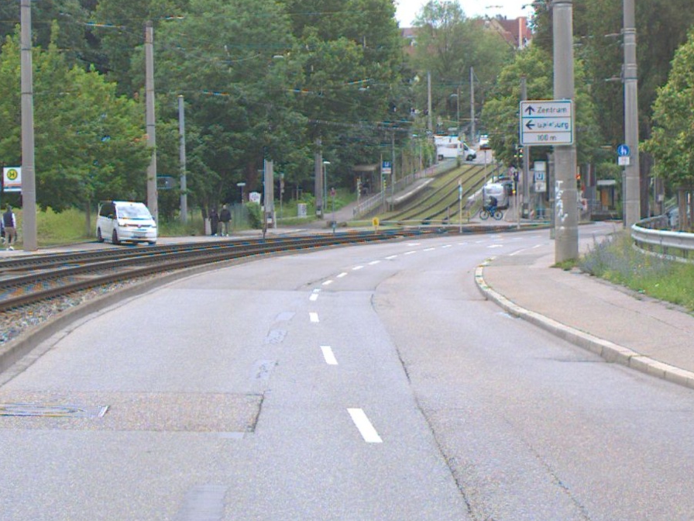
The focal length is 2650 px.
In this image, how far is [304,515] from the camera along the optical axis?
13319mm

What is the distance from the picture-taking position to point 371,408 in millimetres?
20454

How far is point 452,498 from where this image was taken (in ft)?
46.7

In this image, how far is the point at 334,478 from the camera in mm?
15167

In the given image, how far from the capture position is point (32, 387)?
22.1 metres

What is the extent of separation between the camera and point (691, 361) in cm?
2596

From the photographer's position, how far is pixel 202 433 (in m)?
18.1

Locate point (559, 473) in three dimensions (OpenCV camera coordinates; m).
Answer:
(1.24, 1.23, 15.49)

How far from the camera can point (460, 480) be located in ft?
49.8

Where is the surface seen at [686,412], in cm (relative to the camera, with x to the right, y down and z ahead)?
(258, 114, 2029)

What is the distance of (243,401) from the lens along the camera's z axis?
67.8 feet
